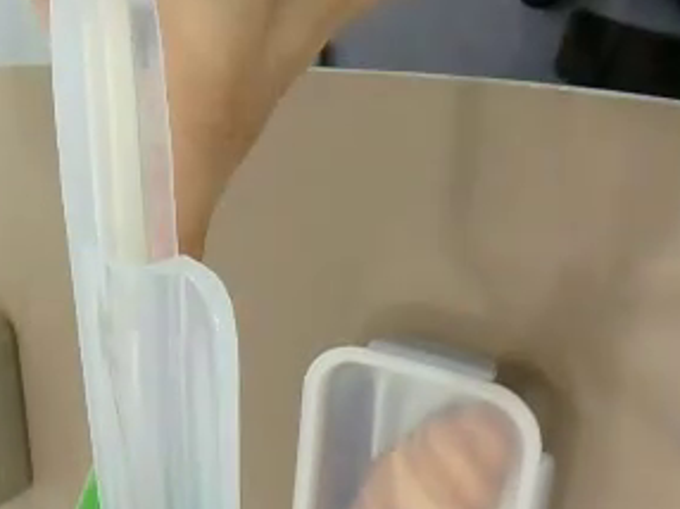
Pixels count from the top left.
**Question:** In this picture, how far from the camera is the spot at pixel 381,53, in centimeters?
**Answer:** 144.9 centimeters.

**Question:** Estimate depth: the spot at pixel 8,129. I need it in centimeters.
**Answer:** 69.1 centimeters.

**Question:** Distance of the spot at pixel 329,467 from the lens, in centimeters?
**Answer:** 52.5 centimeters.

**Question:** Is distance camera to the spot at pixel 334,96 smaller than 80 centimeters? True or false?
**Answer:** True.

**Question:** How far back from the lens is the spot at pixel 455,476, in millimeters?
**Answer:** 485 millimeters.

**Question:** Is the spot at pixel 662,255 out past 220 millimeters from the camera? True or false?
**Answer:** True.

